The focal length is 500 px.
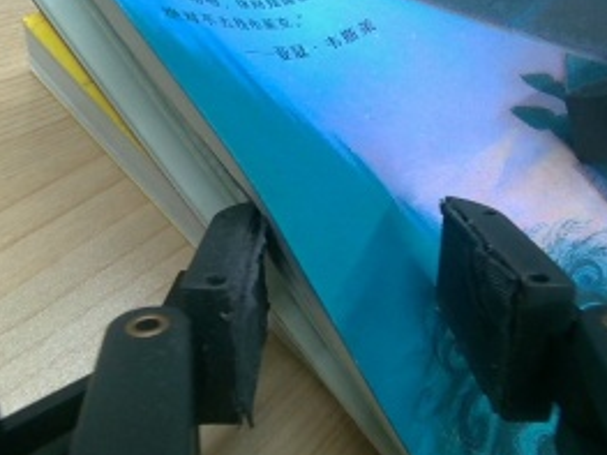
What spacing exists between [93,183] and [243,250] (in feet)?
0.281

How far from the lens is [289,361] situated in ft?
0.451

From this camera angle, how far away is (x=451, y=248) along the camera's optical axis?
9.2 centimetres

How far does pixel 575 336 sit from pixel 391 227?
0.042 metres

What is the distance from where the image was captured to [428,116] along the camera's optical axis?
0.422 feet

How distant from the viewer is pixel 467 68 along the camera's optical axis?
5.58 inches

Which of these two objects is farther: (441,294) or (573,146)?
(573,146)

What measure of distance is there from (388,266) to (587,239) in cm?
6.3

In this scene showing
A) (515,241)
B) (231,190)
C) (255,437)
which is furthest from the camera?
(255,437)

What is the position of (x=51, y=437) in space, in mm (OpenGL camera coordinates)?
(-31, -26, -62)

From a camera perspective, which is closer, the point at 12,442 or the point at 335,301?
the point at 12,442

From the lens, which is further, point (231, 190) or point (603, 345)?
point (231, 190)

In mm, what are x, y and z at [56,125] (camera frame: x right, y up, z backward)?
(-76, 31, -152)

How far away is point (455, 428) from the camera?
0.293ft

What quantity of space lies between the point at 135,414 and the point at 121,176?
0.362ft

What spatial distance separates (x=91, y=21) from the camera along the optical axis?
0.376 ft

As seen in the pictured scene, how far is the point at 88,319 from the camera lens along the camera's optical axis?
0.128 meters

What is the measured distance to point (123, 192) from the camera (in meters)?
0.148

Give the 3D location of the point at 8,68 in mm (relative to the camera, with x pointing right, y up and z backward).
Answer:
(-95, 51, -157)

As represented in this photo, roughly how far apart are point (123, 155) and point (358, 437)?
10.2 cm

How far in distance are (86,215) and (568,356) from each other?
0.123 metres

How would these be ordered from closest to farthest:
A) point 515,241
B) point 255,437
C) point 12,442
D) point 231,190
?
point 12,442
point 515,241
point 231,190
point 255,437

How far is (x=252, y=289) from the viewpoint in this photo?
0.077 m
